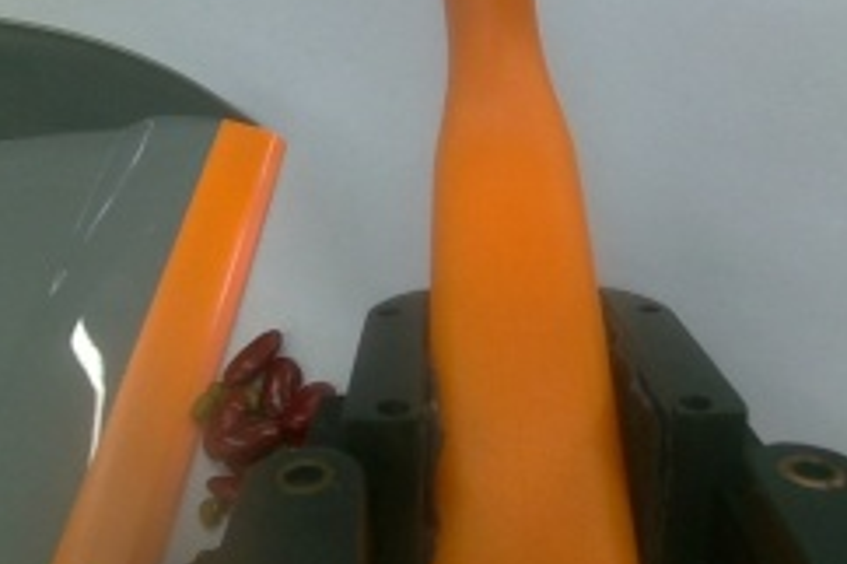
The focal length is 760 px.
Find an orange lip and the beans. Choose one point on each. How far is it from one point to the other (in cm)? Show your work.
Orange lip: at (169, 362), depth ≈ 16.1 cm
Beans: at (257, 404), depth ≈ 15.4 cm
Difference across the image ≈ 2.2 cm
Depth difference = 16.1 − 15.4 = 0.7 cm
Straight-line distance = √(difference across the image² + depth difference²) = √(2.2² + 0.7²) = 2.3 cm
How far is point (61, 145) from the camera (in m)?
0.198
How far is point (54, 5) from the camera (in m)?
0.240
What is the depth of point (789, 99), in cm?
21.2
